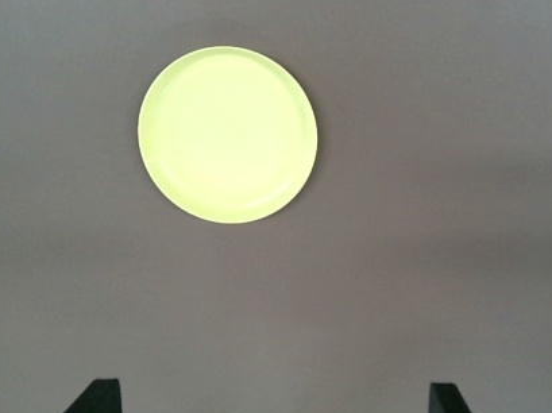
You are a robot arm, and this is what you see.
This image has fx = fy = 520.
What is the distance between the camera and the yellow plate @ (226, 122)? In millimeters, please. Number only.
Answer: 546
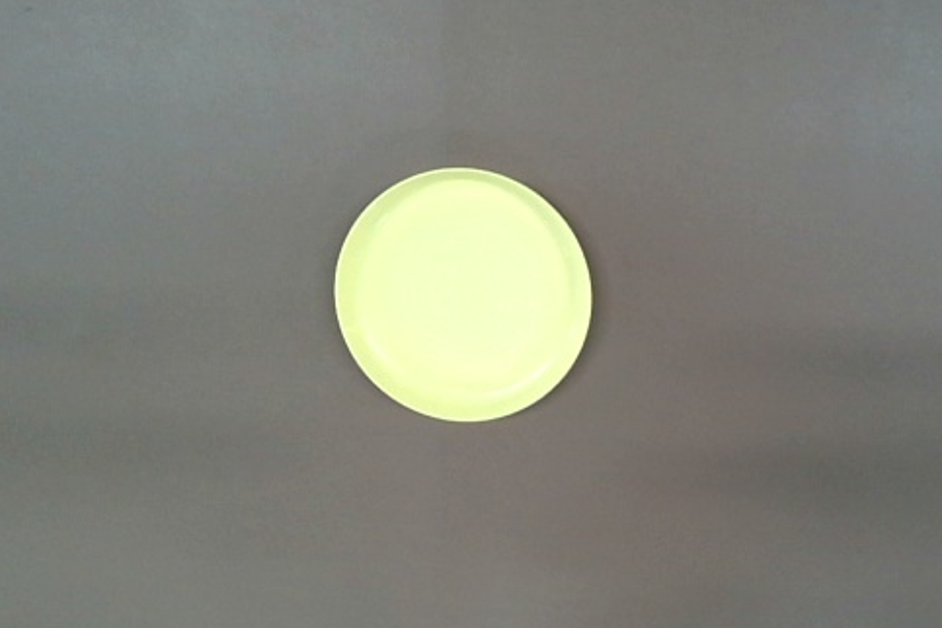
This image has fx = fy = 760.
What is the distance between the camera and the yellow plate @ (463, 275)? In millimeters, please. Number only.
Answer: 551
